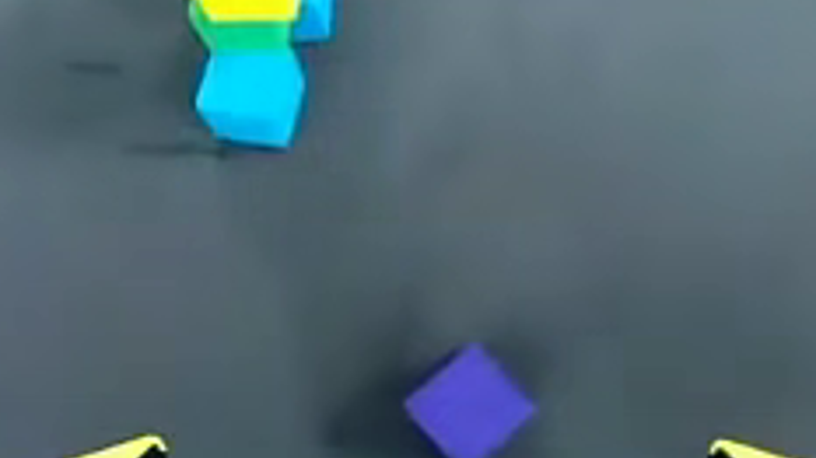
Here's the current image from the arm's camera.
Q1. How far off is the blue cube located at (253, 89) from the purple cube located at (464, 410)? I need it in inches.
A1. Approximately 5.3 inches

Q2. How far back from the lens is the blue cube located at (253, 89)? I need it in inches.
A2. Approximately 10.2 inches

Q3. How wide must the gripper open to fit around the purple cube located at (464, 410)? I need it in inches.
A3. Approximately 1.2 inches

